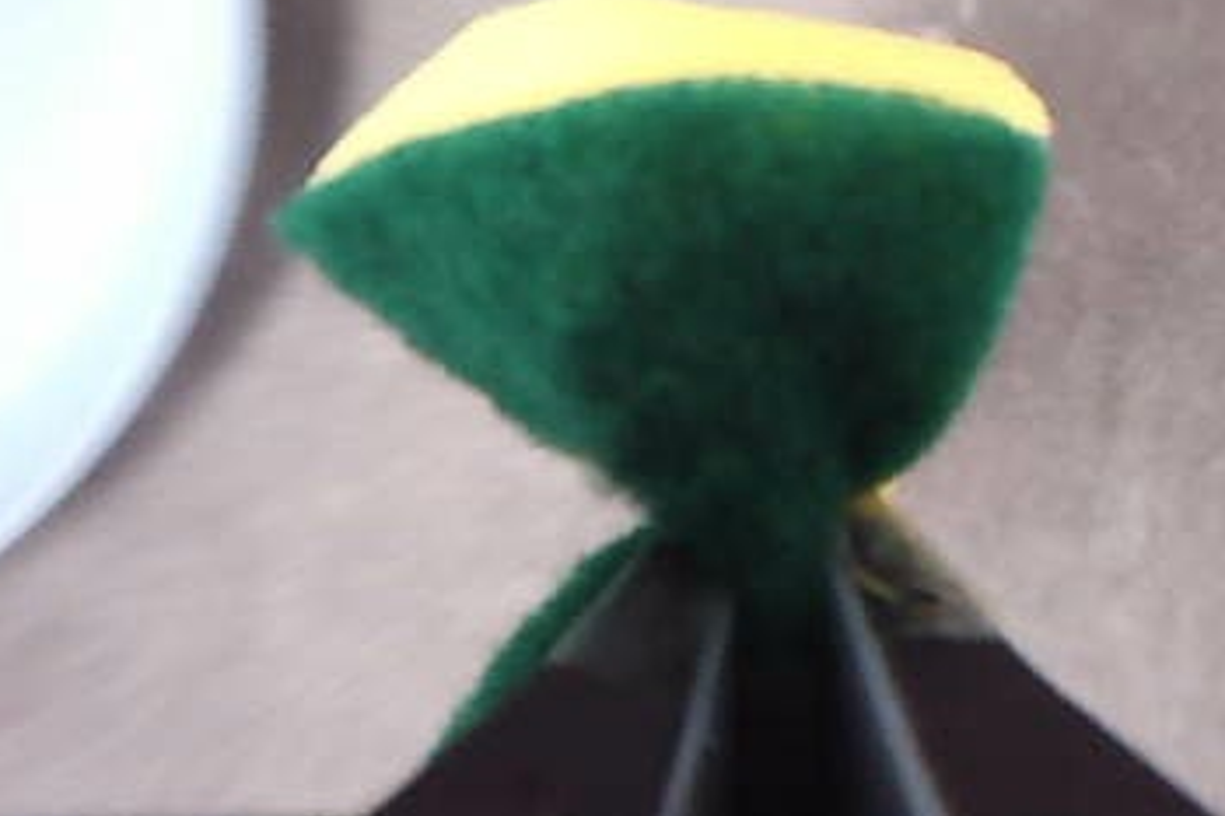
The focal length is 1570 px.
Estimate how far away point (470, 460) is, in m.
0.273
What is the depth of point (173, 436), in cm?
27.2
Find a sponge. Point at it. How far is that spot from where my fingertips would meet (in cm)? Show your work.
Where the fingertips would meet: pixel (778, 524), depth ≈ 13.4 cm
Sponge: pixel (708, 239), depth ≈ 11.1 cm
Forward = object depth − fingertip depth = 11.1 − 13.4 = -2.3 cm
Right of the fingertips ≈ -0.5 cm
Down from the fingertips ≈ -2.4 cm
Distance = √(forward² + right² + down²) = √((-2.3)² + (-0.5)² + (-2.4)²) = 3.4 cm
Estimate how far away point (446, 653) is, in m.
0.267
